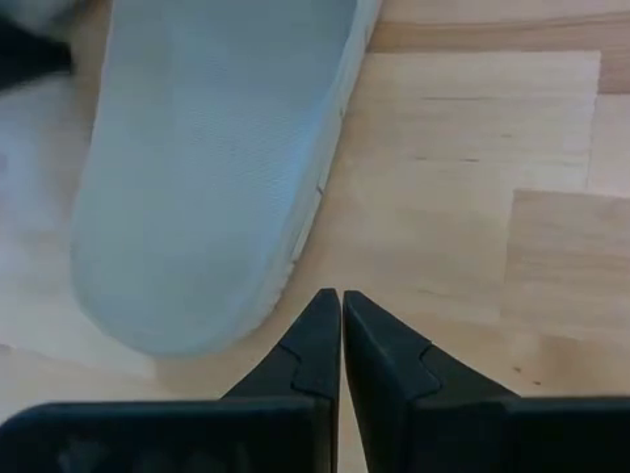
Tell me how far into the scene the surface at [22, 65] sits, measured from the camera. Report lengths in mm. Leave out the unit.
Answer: 162
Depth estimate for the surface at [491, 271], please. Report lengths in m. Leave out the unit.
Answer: 0.137
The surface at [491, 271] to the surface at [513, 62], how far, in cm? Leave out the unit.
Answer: 6.7
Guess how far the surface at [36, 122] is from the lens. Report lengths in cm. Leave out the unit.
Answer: 19.2
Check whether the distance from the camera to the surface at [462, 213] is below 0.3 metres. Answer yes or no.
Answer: yes
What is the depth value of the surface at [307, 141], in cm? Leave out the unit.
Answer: 14.6
